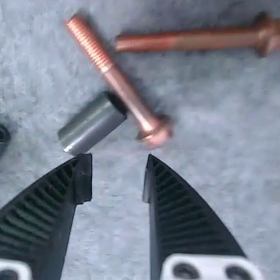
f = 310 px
the sleeve at (93,124) how wide
(A) 18 mm (B) 61 mm (C) 33 mm
Answer: (A) 18 mm
Need to know how long the sleeve at (93,124) is before moving on.
(A) 37 mm (B) 79 mm
Answer: (A) 37 mm
